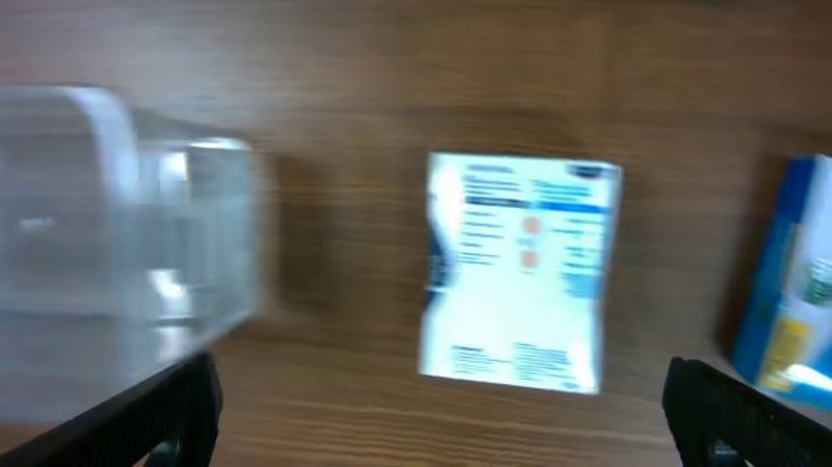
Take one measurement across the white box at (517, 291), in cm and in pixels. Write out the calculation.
Actual size ≈ 11.0 cm
Endpoints: (512, 386), (526, 157)
Apparent size = sqrt((526 - 512)^2 + (386 - 157)^2) = 229 px
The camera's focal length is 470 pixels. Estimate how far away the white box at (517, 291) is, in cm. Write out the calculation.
Distance = focal length * actual size / apparent size = 470 * 11.0 / 229 = 22.6 cm
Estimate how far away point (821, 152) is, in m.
0.225
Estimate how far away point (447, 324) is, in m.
0.222
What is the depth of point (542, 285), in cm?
21.0
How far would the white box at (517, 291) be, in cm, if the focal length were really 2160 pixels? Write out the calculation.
Distance = focal length * actual size / apparent size = 2160 * 11.0 / 229 = 103.8 cm
